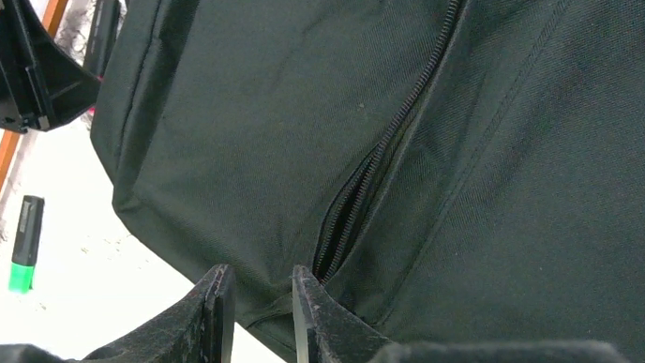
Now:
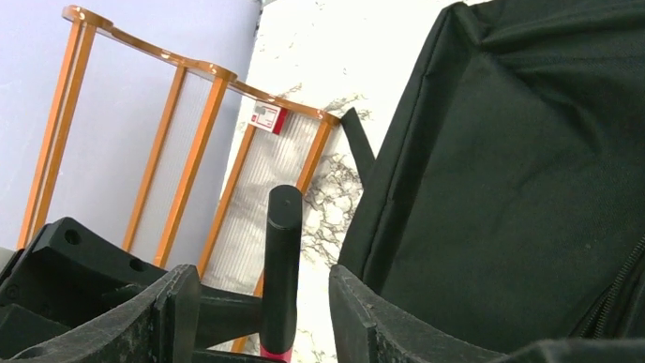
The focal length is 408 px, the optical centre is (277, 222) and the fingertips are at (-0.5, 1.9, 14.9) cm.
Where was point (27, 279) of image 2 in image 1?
out of view
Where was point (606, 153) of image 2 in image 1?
[389, 1]
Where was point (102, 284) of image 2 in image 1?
out of view
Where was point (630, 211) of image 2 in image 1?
[402, 69]
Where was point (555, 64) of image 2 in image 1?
out of view
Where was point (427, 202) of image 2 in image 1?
[202, 45]
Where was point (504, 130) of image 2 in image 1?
out of view
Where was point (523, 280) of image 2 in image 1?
[298, 143]
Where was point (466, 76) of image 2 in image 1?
out of view
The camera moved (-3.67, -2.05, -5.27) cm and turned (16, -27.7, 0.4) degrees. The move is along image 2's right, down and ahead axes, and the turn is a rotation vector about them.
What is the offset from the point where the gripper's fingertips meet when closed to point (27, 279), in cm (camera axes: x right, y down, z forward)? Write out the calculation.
Same point in image 1: out of view, so can't triangulate
Estimated depth ≈ 17.5 cm
Right of the camera = (x − centre x) × depth / focal length = (27 − 277) × 17.5 / 408 = -10.7 cm
Down from the camera = (y − centre y) × depth / focal length = (279 − 222) × 17.5 / 408 = 2.4 cm
From the fingertips = (right, down, depth) − fingertips = (-10.7, 2.4, 17.5) − (-0.5, 1.9, 14.9) = (-10.2, 0.5, 2.6) cm
Would closing now pinch that exact spot? no
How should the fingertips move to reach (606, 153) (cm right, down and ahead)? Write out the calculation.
Same point in image 1: (389, 1)
Lens distortion: small
With the camera's turn undone = (389, 1) rotated by (-16, 27.7, -0.4) degrees = (623, 91)
Disparity in y = 91 − 153 = -62 px
Pixels from centre = 91 − 222 = -131 px
Depth = (focal length × move down − pixels from centre × move ahead) / disparity = (408 × (-2.05) − (-131) × (-5.27)) / (-62) = (-836.4 − 690.37) / (-62) = -1526.77 / (-62) = 24.6 cm
Right of the camera ≈ 20.2 cm
Down from the camera ≈ -4.3 cm
From the fingertips = (right, down, depth) − fingertips = (20.2, -4.3, 24.6) − (-0.5, 1.9, 14.9) = (20.7, -6.2, 9.7) cm
Would closing now pinch that exact spot? no
